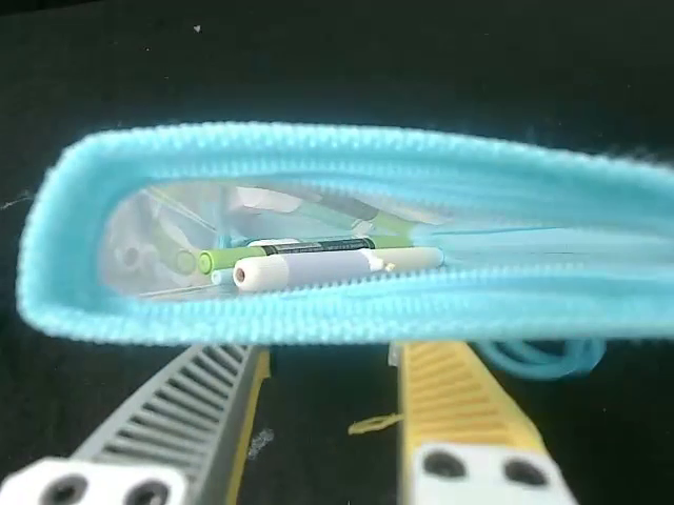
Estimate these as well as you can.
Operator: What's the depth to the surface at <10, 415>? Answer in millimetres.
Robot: 312mm
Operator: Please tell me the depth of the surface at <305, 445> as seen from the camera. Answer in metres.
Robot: 0.267m
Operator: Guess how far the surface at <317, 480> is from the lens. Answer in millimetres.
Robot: 256mm
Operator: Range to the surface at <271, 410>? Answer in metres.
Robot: 0.281m
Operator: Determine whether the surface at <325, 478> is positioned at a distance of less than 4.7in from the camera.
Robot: no
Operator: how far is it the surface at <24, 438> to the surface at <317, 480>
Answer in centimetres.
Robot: 19.3cm
